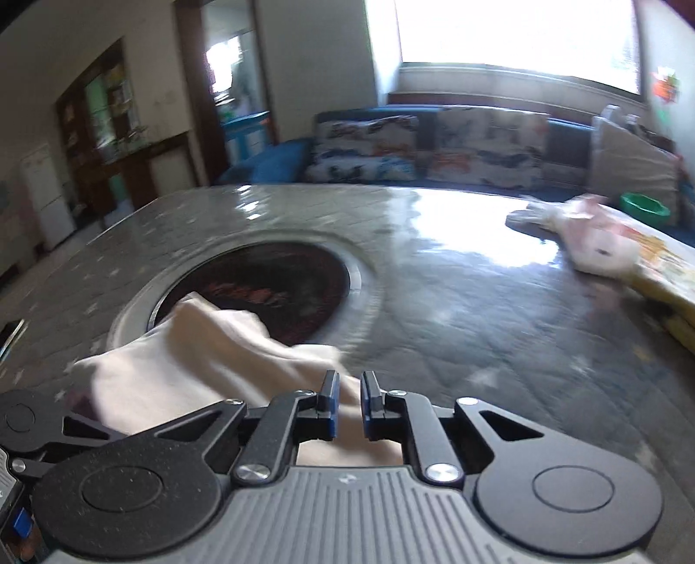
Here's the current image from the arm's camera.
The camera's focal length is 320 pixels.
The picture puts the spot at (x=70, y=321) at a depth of 0.3 metres.
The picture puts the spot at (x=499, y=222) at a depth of 0.4 metres.
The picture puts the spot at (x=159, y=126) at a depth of 2.3 metres.
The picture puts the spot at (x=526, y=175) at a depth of 1.4 metres.
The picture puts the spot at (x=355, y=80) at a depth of 1.7 metres.
